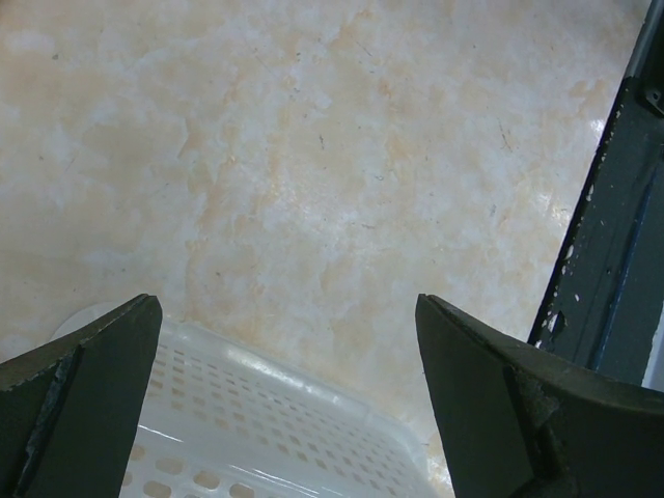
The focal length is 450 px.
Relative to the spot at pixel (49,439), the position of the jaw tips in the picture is higher.
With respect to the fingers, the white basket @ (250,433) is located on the left.
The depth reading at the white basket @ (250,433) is 19.9 cm.
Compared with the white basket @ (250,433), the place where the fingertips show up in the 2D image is higher.
